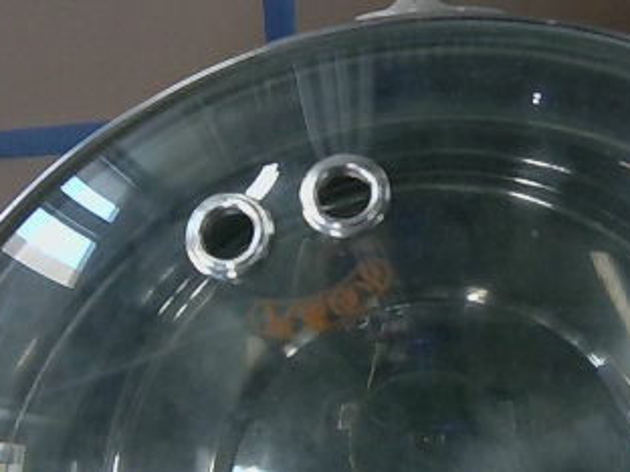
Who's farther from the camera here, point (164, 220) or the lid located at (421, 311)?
I think the lid located at (421, 311).
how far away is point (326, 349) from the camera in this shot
It's 10.6 inches away.
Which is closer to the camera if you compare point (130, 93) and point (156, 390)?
Point (156, 390) is closer to the camera.
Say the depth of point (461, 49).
Somewhere near 7.4 inches.
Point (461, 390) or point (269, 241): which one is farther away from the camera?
Point (461, 390), it's more distant.
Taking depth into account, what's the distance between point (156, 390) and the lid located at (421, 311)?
That's roughly 3.1 inches.
